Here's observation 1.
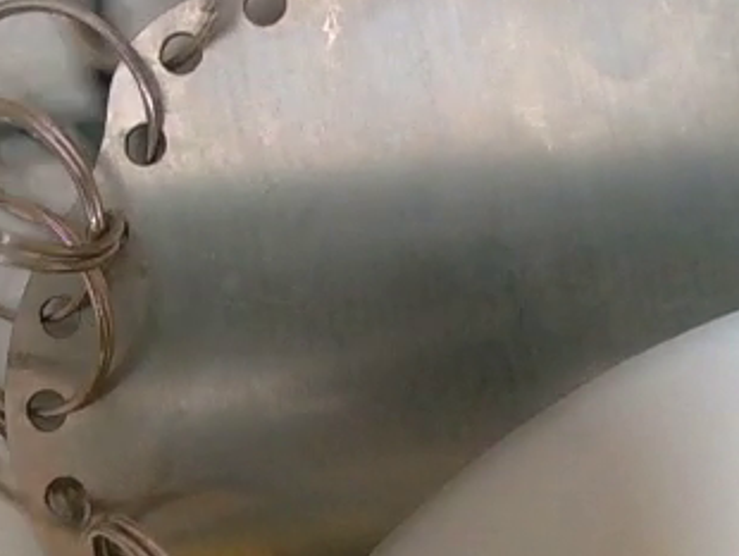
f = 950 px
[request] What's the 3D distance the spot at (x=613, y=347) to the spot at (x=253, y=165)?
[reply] about 40 millimeters
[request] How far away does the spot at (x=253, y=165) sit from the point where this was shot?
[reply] about 95 millimeters
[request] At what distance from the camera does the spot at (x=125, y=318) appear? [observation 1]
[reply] about 94 millimeters
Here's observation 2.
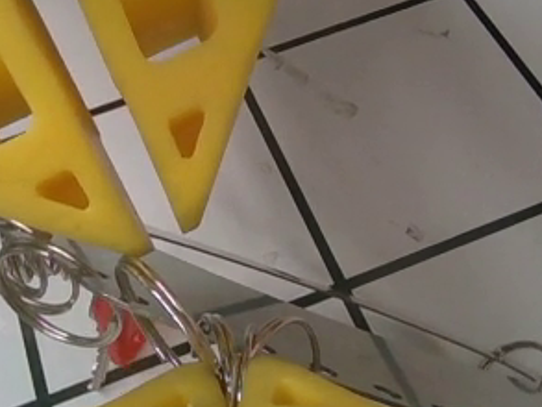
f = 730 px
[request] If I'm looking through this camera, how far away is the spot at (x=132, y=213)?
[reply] about 96 millimeters
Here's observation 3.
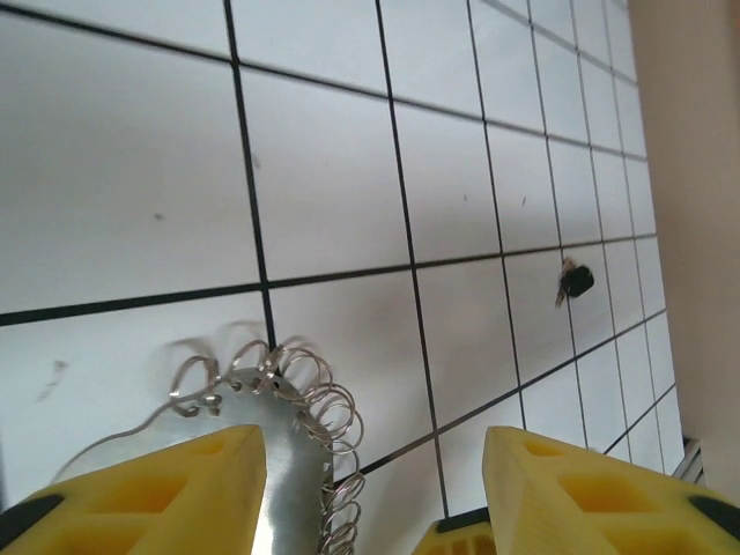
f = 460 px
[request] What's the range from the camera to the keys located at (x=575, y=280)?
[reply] about 402 millimeters
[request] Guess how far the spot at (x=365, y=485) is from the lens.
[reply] about 231 millimeters
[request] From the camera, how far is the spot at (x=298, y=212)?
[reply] about 218 millimeters
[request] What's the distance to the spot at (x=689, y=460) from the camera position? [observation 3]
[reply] about 619 millimeters
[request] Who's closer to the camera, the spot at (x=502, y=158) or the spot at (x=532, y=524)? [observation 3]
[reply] the spot at (x=532, y=524)
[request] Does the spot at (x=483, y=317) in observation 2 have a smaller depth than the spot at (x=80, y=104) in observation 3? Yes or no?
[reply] no
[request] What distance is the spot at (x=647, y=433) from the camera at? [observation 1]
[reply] about 91 millimeters
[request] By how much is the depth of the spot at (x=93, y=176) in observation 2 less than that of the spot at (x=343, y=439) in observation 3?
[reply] 134 millimeters
